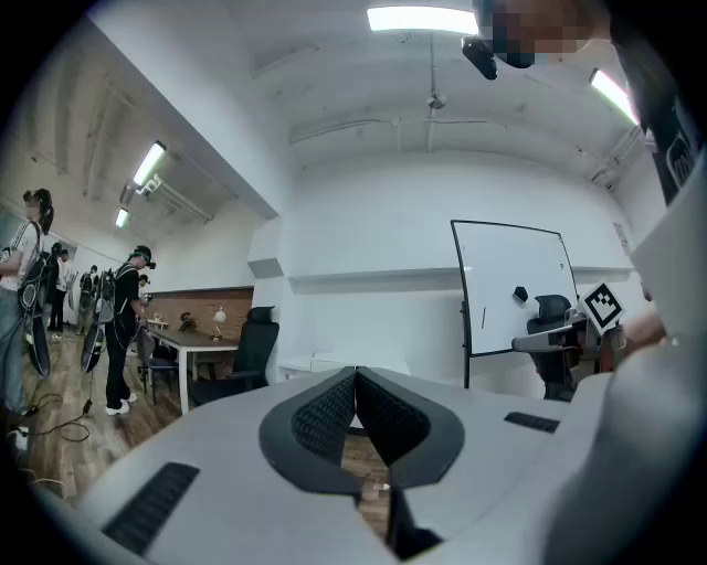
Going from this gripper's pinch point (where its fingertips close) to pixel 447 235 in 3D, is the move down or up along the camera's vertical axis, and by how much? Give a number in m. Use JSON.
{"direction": "up", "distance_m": 0.480}

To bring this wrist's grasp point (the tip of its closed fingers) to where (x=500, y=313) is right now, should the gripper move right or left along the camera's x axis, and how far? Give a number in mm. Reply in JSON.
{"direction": "right", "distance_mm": 938}

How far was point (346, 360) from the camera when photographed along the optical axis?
3.020ft

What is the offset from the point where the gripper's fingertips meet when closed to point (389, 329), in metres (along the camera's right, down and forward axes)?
(0.308, 0.366, 1.325)

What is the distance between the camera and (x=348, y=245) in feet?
5.163

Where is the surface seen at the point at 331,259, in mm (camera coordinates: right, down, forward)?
(-209, -216, 1576)

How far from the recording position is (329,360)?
86.0 cm

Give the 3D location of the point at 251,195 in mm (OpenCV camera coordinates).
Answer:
(-1010, -856, 1385)

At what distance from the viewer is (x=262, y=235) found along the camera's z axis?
1.676 m

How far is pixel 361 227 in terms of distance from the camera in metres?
1.596

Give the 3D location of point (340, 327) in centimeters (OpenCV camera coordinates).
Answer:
(-12.3, 42.6, 154.4)

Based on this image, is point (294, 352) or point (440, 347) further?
point (294, 352)

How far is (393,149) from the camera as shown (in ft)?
5.894

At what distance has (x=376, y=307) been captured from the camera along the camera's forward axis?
1.516 m

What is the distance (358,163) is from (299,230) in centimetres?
116.6

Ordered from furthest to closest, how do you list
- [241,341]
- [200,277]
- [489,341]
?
[200,277] > [241,341] > [489,341]

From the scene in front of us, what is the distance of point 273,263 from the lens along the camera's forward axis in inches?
61.87

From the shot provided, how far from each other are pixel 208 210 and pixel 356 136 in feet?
10.322

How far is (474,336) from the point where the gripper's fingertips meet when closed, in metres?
1.083

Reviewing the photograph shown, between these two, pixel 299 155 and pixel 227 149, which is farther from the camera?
pixel 299 155

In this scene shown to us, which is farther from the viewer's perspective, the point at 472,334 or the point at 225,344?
the point at 225,344

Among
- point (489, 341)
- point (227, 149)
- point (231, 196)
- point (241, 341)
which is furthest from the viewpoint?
point (231, 196)

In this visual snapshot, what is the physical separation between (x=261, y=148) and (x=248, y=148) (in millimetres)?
206

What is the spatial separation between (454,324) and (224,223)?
3580mm

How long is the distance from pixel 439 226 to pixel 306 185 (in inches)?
67.61

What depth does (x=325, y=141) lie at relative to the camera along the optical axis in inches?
68.65

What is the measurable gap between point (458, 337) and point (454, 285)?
1.528 ft
